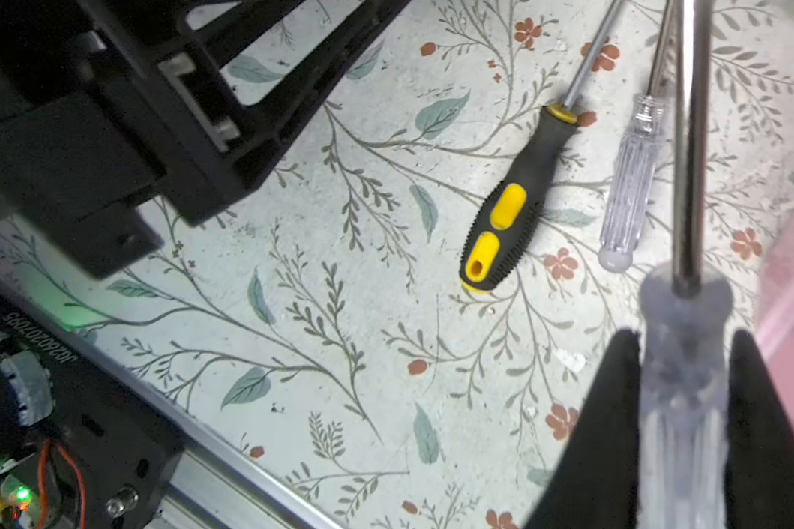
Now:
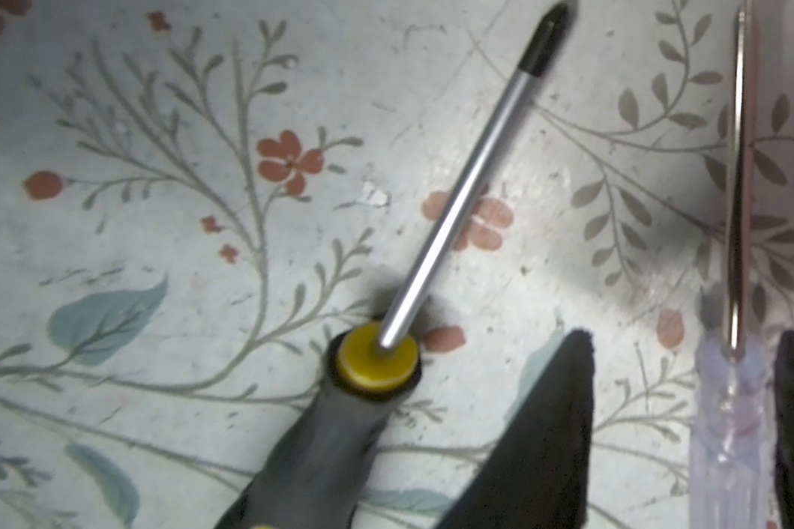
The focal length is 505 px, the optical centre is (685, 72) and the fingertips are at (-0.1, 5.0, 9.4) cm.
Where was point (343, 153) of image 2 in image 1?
[549, 27]
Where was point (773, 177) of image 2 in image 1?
[733, 27]
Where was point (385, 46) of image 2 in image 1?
out of view
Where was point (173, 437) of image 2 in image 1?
[459, 179]
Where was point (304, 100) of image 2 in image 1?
[536, 4]
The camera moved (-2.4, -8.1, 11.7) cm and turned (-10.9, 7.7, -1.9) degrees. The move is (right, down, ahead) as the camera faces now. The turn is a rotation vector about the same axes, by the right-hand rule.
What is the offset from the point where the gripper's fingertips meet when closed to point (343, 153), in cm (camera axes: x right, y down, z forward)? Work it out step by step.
Match in image 1: (549, 27)
Lens distortion: small
With the camera's turn undone = (549, 27) rotated by (10.9, -7.7, 1.9) degrees = (469, -84)
Disparity in y = -84 - 153 = -237 px
Pixels from centre = -84 - 72 = -156 px
Depth = (focal length * move down - pixels from centre * move ahead) / disparity = (505 * (-8.1) - (-156) * 11.7) / (-237) = (-4090.5 - (-1825.2)) / (-237) = -2265.3 / (-237) = 9.6 cm
Right of the camera = (x - centre x) * depth / focal length = (343 - 685) * 9.6 / 505 = -6.5 cm
Down from the camera = (y - centre y) * depth / focal length = (153 - 72) * 9.6 / 505 = 1.5 cm
Offset = (right, down, depth) - fingertips = (-6.5, 1.5, 9.6) - (-0.1, 5.0, 9.4) = (-6.4, -3.5, 0.2) cm
Between the fingers? no
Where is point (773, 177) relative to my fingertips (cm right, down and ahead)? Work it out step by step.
Match in image 1: (733, 27)
Lens distortion: small
With the camera's turn undone = (733, 27) rotated by (10.9, -7.7, 1.9) degrees = (668, -72)
Disparity in y = -72 - 177 = -249 px
Pixels from centre = -72 - 72 = -144 px
Depth = (focal length * move down - pixels from centre * move ahead) / disparity = (505 * (-8.1) - (-144) * 11.7) / (-249) = (-4090.5 - (-1684.8)) / (-249) = -2405.7 / (-249) = 9.7 cm
Right of the camera = (x - centre x) * depth / focal length = (773 - 685) * 9.7 / 505 = 1.7 cm
Down from the camera = (y - centre y) * depth / focal length = (177 - 72) * 9.7 / 505 = 2.0 cm
Offset = (right, down, depth) - fingertips = (1.7, 2.0, 9.7) - (-0.1, 5.0, 9.4) = (1.8, -3.0, 0.3) cm
Between the fingers? no
